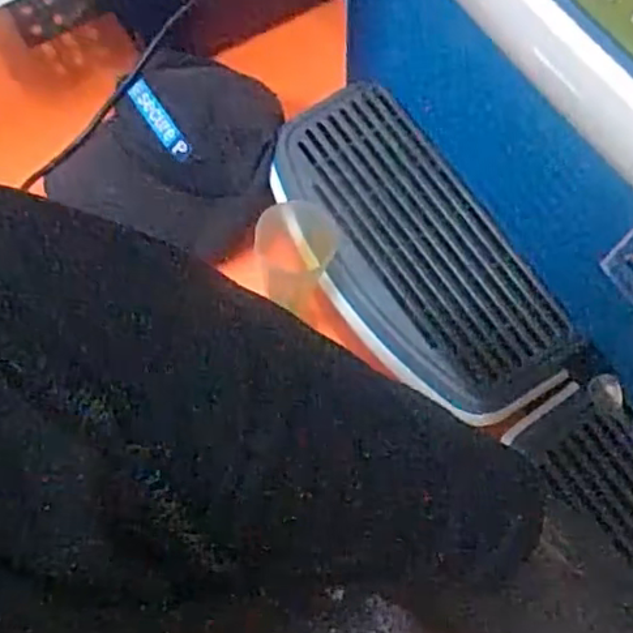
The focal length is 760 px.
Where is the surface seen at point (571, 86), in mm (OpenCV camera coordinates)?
(75, -67, 232)

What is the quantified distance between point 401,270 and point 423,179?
6.8 centimetres

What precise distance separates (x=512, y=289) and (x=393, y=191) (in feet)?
0.35

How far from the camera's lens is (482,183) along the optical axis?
1.757ft

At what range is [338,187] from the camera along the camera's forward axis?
0.54 metres

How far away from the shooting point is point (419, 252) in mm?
533

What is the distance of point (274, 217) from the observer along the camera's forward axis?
19.67 inches

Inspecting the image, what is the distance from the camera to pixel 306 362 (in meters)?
0.46

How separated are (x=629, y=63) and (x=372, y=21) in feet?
1.14

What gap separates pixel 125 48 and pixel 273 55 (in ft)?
0.46

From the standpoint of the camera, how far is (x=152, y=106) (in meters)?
0.57

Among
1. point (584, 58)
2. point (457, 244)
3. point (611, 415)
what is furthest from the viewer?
point (457, 244)

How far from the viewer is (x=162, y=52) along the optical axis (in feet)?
1.90

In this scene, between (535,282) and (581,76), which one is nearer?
(581,76)

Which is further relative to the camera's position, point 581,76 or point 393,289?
point 393,289

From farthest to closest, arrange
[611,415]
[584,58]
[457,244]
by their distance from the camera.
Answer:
[457,244]
[611,415]
[584,58]

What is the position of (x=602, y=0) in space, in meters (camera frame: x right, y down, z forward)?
(0.073, -0.080, 0.202)

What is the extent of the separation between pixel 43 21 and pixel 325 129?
0.822ft

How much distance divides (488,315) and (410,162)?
0.12 m

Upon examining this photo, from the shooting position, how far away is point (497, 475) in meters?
0.49

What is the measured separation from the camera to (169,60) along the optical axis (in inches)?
22.94

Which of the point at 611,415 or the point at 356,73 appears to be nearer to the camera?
the point at 611,415

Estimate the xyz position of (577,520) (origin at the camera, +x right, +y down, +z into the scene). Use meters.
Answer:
(0.167, 0.131, 0.482)
